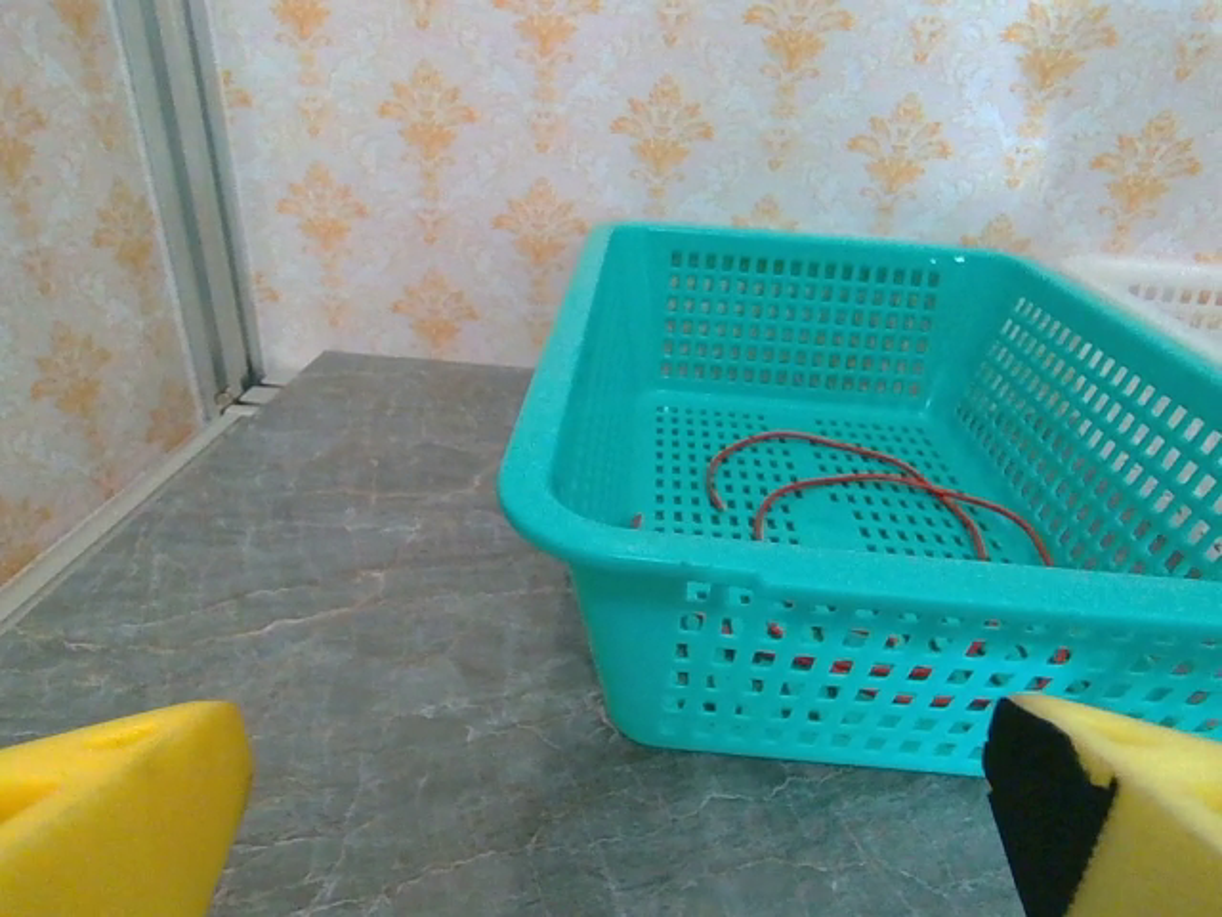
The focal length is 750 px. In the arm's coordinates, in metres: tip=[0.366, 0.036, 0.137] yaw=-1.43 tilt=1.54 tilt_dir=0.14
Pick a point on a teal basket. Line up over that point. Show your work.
Teal basket: pixel (850, 639)
Going straight down, the gripper lands: below the picture
Error right in the picture ~ 0.068 m
Error up in the picture ~ 0.086 m
Picture right, in the arm's axes = (cos(yaw), sin(yaw)) = (cos(-1.43), sin(-1.43)) = (0.140, -0.990)
Picture up, in the arm's axes = (-sin(yaw), cos(yaw)) = (0.990, 0.140)
Move = error right * picture right + error up * picture up = 0.068 * (0.140, -0.990) + 0.086 * (0.990, 0.140) = (0.095, -0.055) m
Target = tip + move = (0.366, 0.036) + (0.095, -0.055) = (0.461, -0.019) m
Distance to move = sqrt(0.095**2 + (-0.055)**2) = 0.110 m
Lined up before moving (within 0.02 m)? 0.110 >= 0.02, so no
